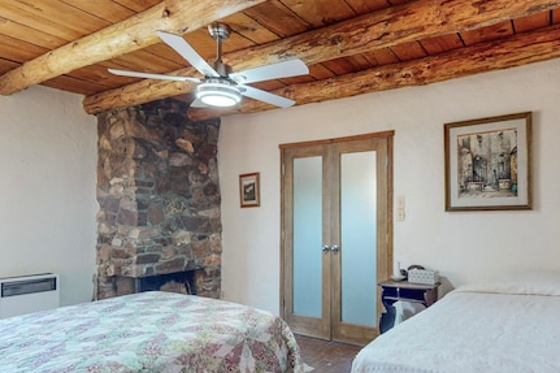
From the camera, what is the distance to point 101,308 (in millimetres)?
2767

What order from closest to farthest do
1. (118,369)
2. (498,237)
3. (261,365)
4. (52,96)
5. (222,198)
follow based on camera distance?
(118,369) < (261,365) < (498,237) < (52,96) < (222,198)

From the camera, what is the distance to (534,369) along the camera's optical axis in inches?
57.6

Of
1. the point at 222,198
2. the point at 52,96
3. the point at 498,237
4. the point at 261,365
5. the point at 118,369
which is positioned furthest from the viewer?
the point at 222,198

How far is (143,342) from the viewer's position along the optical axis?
2036 mm

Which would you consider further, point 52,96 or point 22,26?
point 52,96

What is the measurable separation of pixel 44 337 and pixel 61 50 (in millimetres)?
2115

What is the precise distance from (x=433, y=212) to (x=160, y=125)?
2981 millimetres

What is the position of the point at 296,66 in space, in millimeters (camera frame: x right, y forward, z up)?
(93, 2429, 691)

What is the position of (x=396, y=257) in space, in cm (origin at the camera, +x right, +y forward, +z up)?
(111, 386, -69)

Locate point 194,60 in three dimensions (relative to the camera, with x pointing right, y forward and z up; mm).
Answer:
(-491, 2326, 709)

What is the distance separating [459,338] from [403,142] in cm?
238

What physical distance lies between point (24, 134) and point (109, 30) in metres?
1.81

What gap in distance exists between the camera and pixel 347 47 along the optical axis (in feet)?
9.30

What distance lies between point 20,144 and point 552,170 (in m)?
4.65

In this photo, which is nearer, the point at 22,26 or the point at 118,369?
the point at 118,369

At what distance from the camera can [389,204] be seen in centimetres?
396

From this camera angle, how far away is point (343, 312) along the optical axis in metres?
4.16

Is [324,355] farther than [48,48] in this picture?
Yes

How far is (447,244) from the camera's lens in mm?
3647

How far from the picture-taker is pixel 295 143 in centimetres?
454

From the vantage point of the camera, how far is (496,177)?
3.47 metres

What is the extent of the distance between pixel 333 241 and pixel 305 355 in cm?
119
